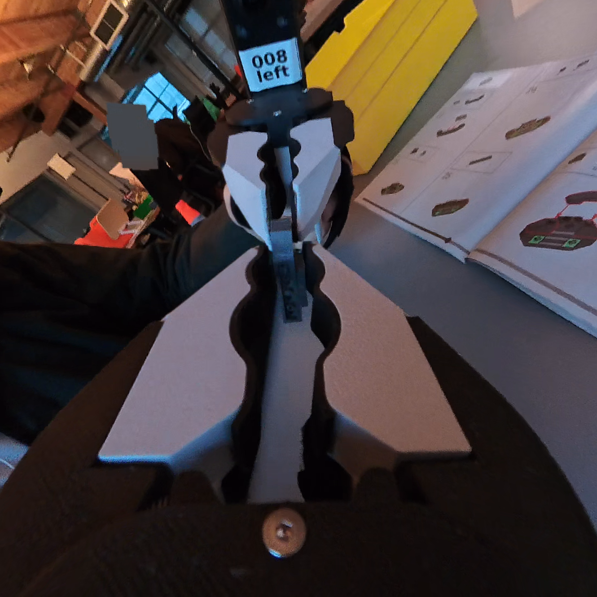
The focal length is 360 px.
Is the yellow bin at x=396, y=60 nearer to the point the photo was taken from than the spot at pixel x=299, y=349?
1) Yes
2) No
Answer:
2) No
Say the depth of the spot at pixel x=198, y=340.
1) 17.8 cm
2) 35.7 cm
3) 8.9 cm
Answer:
3) 8.9 cm
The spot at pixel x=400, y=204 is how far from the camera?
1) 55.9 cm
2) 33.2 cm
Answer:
2) 33.2 cm
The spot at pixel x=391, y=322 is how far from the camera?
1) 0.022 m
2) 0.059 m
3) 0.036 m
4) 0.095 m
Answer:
4) 0.095 m
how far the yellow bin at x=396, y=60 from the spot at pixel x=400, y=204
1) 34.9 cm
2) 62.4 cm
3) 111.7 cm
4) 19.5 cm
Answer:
4) 19.5 cm
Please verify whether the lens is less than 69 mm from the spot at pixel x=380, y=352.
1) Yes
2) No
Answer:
2) No
